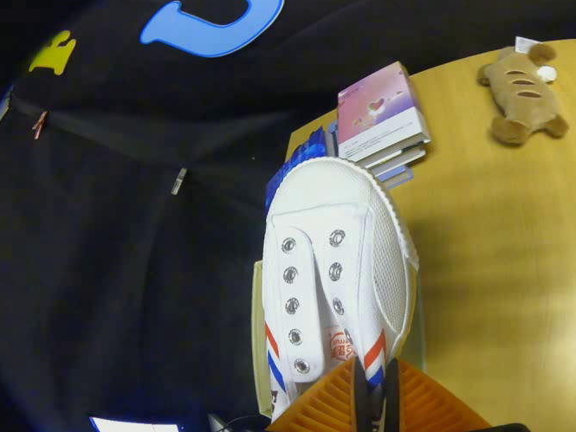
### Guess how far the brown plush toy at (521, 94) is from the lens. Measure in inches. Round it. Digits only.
11

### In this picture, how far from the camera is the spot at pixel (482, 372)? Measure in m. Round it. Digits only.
0.25

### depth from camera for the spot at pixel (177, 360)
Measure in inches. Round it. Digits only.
32

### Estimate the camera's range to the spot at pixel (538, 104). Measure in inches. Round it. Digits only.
10

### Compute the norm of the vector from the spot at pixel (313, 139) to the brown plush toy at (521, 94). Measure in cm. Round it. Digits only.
44

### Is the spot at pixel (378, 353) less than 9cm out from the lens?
No

